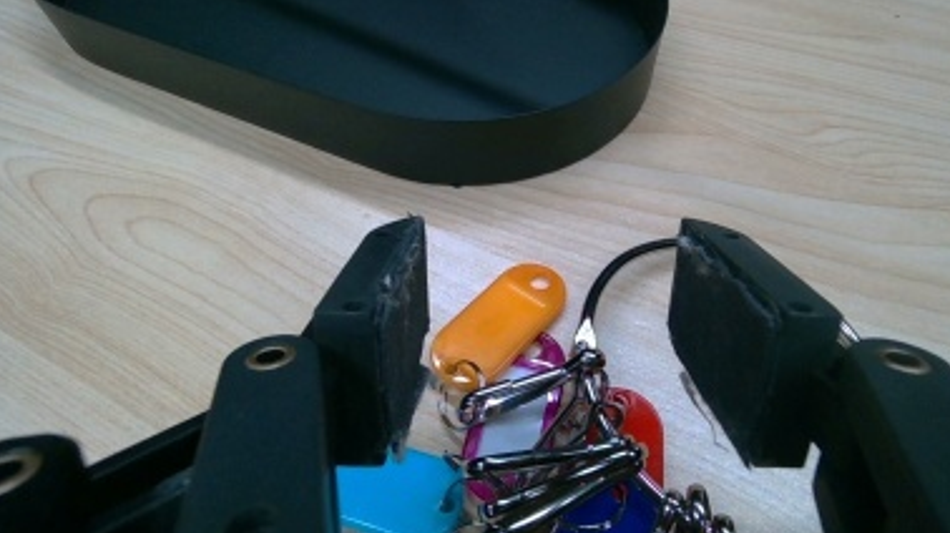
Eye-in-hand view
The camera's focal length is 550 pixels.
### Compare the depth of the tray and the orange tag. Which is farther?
tray

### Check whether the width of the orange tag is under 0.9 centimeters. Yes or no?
No

